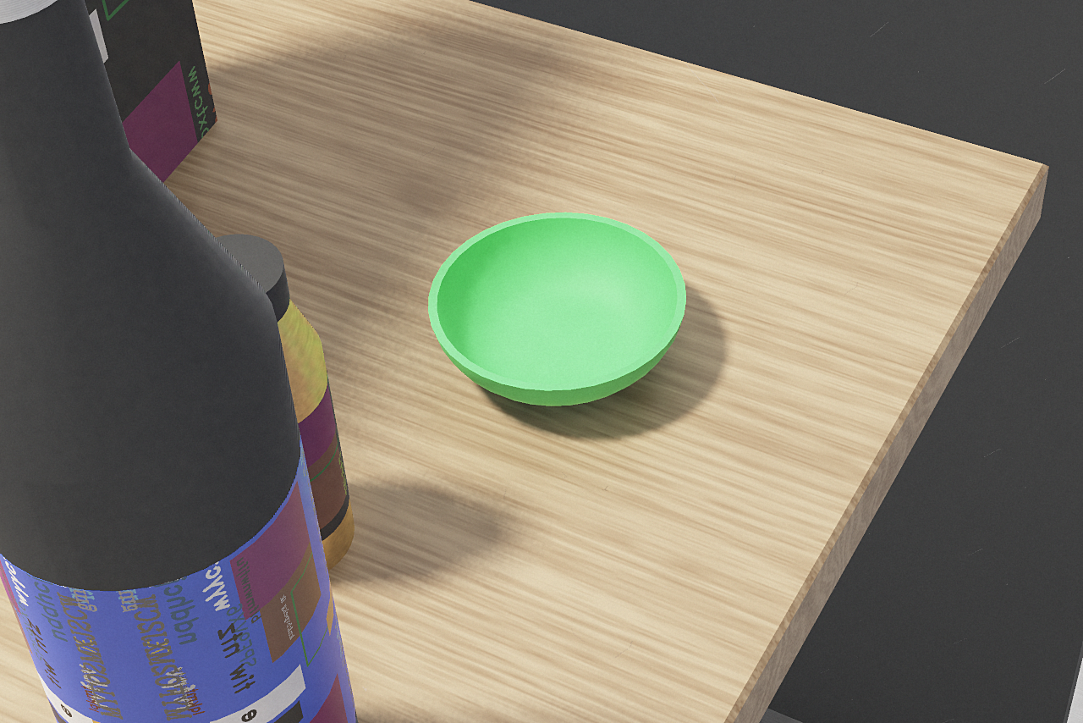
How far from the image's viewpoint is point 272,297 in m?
0.553

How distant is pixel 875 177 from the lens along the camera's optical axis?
748 mm

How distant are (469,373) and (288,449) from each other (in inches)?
8.27

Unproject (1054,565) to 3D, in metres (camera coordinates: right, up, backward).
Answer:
(0.356, -0.142, -1.371)

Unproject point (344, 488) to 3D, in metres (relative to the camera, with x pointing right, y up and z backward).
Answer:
(-0.062, -0.040, -0.619)

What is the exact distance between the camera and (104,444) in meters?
0.405

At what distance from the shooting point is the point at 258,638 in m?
0.463

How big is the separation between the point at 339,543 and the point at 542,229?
0.479 ft

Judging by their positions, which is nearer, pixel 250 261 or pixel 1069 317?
pixel 250 261

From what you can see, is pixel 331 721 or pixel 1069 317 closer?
pixel 331 721

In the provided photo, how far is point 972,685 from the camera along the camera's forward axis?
59.27 inches

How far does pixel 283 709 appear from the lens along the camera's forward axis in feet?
1.594

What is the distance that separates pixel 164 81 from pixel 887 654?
94.8 centimetres

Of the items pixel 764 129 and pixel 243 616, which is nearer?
pixel 243 616

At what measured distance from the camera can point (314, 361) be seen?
1.889 feet

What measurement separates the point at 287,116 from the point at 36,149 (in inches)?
16.60

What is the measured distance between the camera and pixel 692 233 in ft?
2.399
